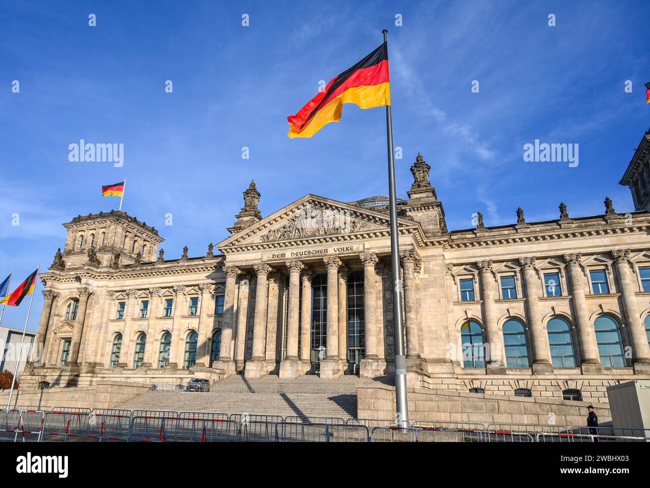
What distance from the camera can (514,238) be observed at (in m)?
40.5

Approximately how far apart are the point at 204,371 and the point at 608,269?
3447cm

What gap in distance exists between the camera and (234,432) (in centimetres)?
2079

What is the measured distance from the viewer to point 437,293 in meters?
40.1

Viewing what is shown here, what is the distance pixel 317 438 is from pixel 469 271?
25981 mm

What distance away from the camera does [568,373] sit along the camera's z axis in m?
35.8

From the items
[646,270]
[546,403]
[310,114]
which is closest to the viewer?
[310,114]

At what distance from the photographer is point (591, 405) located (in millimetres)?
24038

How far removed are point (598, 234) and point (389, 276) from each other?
56.9ft

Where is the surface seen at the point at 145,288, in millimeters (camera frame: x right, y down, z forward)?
(-20940, 5173, 54240)

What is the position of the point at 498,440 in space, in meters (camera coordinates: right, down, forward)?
(6.85, 7.76, 18.44)

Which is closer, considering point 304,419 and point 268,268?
point 304,419

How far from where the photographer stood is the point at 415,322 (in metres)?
36.4

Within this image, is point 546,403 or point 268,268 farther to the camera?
point 268,268

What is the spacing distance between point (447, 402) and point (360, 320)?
50.6 feet

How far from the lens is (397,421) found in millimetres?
16138

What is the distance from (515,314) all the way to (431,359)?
8.27 metres

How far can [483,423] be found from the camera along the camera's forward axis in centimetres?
2589

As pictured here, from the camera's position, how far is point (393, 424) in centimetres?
2385

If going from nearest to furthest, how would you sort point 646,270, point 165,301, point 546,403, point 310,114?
1. point 310,114
2. point 546,403
3. point 646,270
4. point 165,301

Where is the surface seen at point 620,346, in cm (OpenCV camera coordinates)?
(2277, 790, 3605)

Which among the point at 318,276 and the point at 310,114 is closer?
the point at 310,114

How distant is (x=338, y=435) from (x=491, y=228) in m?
29.4
